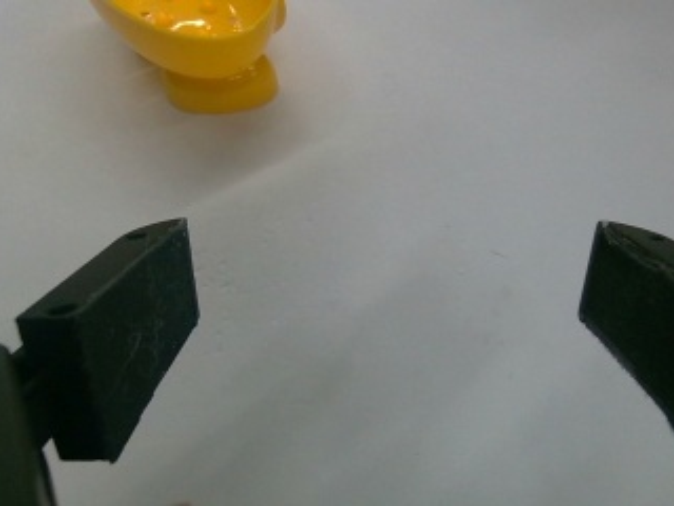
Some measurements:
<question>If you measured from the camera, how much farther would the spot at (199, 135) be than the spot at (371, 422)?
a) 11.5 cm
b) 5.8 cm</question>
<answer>b</answer>
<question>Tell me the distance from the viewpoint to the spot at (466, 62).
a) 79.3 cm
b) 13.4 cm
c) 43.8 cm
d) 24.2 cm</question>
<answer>d</answer>
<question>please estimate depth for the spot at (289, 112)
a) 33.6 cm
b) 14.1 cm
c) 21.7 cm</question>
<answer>c</answer>
